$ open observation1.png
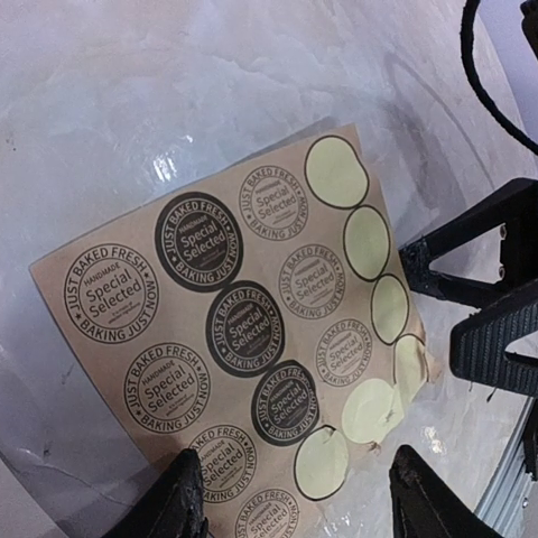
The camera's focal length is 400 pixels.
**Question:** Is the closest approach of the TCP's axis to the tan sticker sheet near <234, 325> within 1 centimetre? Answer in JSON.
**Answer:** {"result": false}

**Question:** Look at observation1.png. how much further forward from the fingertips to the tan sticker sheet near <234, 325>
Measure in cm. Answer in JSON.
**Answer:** {"result_cm": 3.0}

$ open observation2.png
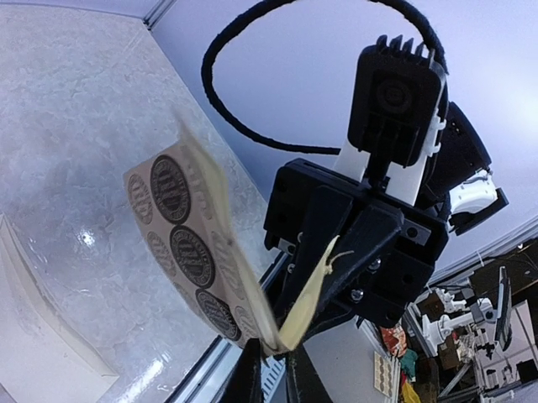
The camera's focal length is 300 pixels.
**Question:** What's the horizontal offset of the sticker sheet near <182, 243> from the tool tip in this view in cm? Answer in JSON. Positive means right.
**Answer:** {"right_cm": -3.5}

